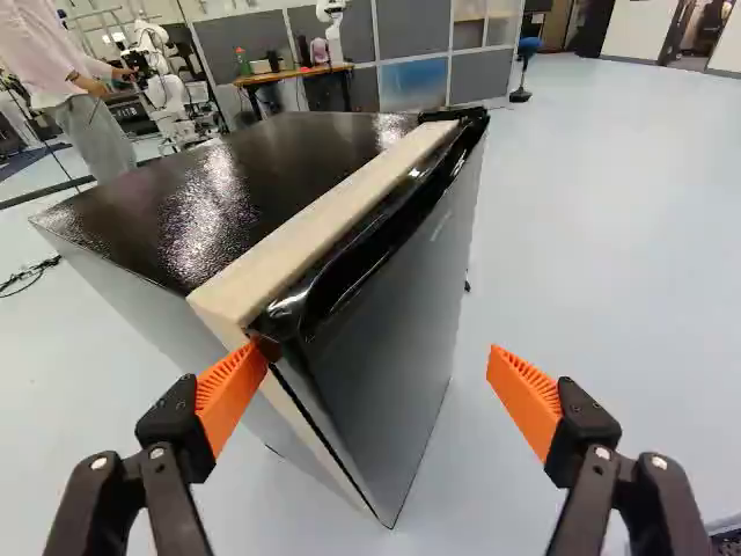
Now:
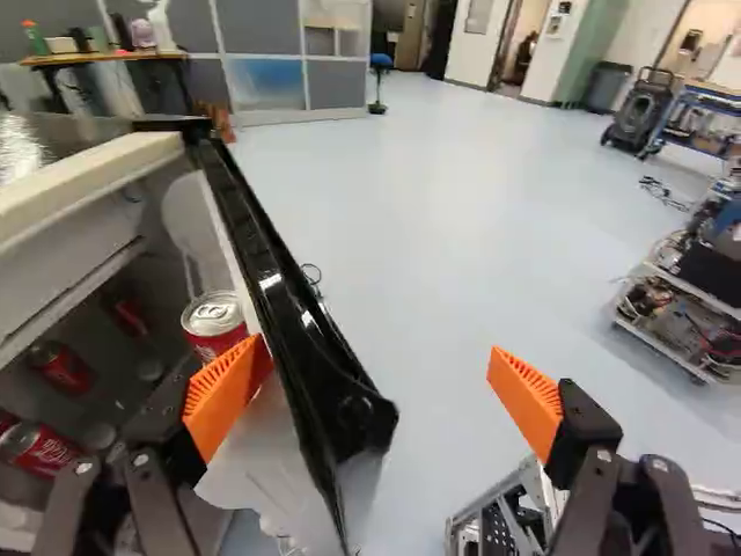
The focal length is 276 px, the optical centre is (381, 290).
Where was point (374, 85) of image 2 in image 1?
[519, 71]
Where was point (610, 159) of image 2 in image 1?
out of view
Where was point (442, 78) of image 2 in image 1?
[599, 55]
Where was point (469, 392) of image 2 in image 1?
[653, 416]
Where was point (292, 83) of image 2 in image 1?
[436, 81]
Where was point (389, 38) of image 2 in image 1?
[534, 20]
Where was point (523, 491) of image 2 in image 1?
out of view
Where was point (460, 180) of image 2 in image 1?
[629, 170]
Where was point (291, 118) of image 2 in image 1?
hidden
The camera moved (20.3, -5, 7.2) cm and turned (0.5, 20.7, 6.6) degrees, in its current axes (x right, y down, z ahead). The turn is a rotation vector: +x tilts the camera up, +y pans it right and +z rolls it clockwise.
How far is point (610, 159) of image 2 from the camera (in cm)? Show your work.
Same point in image 1: out of view, so can't triangulate
Depth ≈ 328.6 cm
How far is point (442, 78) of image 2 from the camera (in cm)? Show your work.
Same point in image 1: (599, 55)
Lens distortion: too large to triangulate
Depth ≈ 679.1 cm
